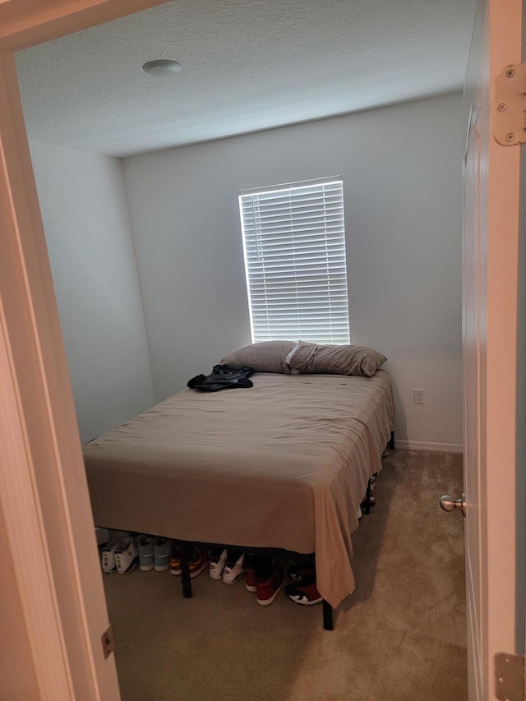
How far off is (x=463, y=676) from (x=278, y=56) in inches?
108

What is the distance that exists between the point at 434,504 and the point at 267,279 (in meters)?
2.15

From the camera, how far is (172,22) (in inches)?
73.2

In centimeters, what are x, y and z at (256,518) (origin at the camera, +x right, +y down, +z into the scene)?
(-3, 72, 201)

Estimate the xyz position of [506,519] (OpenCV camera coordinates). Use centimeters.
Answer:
(32, 22, 62)

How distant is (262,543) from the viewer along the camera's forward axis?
79.3 inches

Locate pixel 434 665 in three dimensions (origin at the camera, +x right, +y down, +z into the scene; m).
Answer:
(0.64, 1.18, 1.77)

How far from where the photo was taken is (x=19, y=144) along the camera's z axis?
783 mm

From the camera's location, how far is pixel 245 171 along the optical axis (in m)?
3.84

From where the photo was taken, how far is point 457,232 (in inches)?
132

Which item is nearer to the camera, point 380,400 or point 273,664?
point 273,664

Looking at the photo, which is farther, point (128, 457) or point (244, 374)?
point (244, 374)

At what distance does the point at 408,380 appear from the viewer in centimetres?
364

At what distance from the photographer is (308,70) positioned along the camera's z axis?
2479 millimetres

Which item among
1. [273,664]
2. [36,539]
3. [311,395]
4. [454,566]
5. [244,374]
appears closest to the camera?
[36,539]

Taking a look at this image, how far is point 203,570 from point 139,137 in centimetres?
300

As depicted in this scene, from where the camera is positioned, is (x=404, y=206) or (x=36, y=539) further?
(x=404, y=206)

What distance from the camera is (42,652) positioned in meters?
0.85

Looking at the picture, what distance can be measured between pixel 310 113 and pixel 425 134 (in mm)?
818

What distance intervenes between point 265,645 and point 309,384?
1.73 m

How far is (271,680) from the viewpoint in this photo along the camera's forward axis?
177 centimetres

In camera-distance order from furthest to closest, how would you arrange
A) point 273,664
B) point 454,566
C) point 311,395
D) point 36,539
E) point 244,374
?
point 244,374 → point 311,395 → point 454,566 → point 273,664 → point 36,539

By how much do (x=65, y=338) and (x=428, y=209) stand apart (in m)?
2.83
